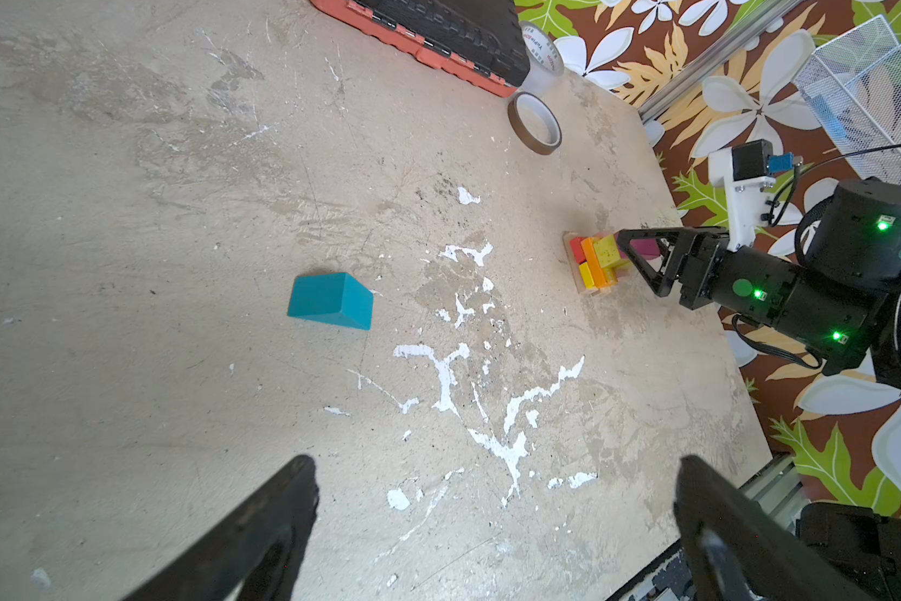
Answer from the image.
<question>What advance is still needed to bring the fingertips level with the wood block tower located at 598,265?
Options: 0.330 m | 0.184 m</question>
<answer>0.330 m</answer>
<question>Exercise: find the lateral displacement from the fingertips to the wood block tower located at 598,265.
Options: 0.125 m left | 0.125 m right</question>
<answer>0.125 m right</answer>
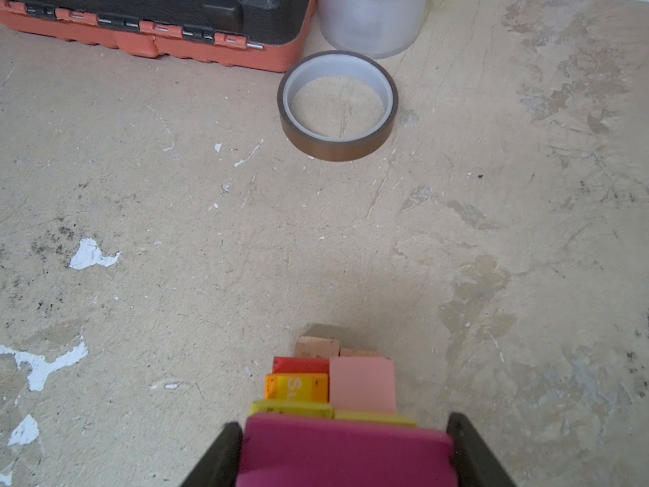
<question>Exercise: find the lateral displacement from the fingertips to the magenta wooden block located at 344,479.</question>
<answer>0.003 m right</answer>
